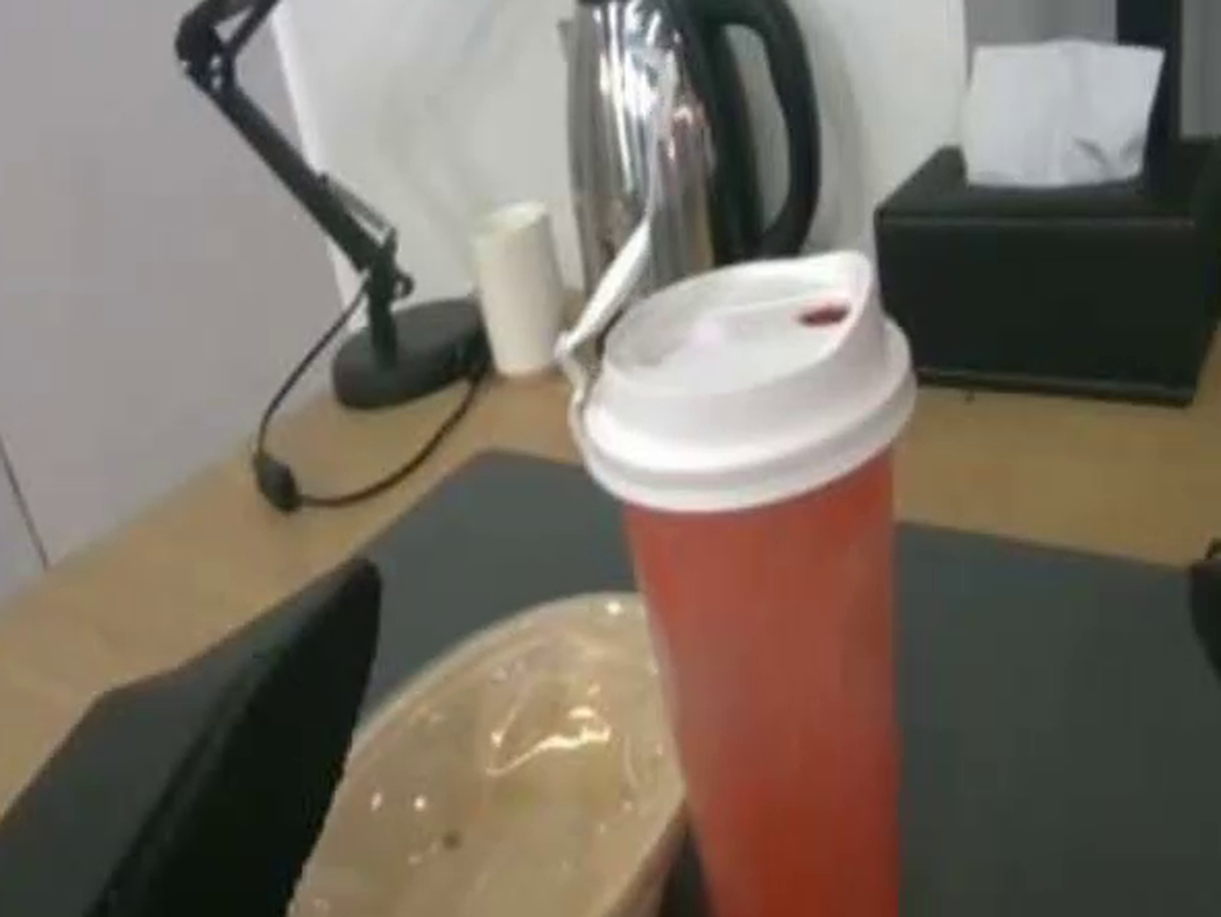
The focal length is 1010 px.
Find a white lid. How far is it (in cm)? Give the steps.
Location: (758, 379)
Endpoints: (578, 436), (903, 338)
Span in pixels = √((903 - 578)² + (436 - 338)²) = 339 px
Real span ≈ 8.8 cm
Distance = focal length · real span / span in pixels = 1010 · 8.8 / 339 = 26.2 cm
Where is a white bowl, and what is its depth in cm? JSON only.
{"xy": [474, 907], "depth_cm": 38.7}
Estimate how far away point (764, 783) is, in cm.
27.6
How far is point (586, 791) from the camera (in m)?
0.398
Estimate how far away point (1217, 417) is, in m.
0.598
